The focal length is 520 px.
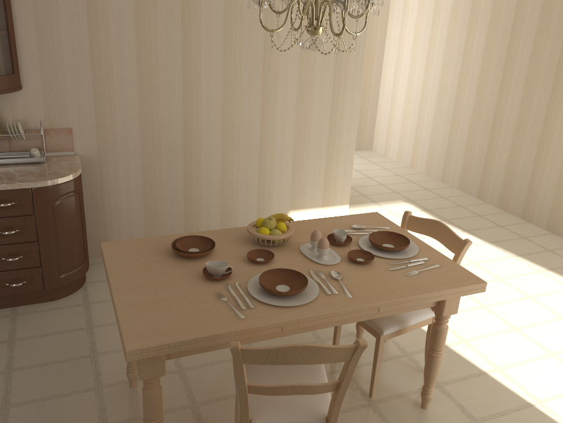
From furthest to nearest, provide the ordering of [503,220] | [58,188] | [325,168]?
[503,220] > [325,168] > [58,188]

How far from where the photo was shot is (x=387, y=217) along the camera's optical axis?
17.0 ft

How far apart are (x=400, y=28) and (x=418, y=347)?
16.3 ft

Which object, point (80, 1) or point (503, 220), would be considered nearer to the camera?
point (80, 1)

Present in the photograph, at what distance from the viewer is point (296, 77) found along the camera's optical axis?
4134mm

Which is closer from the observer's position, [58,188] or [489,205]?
[58,188]

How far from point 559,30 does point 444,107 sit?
5.37 feet

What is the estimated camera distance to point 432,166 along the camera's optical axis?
6535 millimetres

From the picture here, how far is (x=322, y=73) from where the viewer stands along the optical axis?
13.8ft

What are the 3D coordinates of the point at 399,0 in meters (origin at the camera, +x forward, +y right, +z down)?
(6.82, 1.54, -2.75)

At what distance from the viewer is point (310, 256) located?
2454mm

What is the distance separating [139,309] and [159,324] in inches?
5.2

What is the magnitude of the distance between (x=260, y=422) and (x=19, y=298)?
6.96 ft

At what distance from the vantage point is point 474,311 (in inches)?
141

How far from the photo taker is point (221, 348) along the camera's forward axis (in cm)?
202

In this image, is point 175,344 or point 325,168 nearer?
point 175,344

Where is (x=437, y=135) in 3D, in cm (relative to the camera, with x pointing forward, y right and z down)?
(639, 191, -93)

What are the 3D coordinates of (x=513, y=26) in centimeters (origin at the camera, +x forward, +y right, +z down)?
(521, 231, -184)

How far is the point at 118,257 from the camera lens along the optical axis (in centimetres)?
235

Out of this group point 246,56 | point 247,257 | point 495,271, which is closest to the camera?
point 247,257

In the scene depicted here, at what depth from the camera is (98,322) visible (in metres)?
3.21

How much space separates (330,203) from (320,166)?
1.25 feet

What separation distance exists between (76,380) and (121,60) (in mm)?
2114
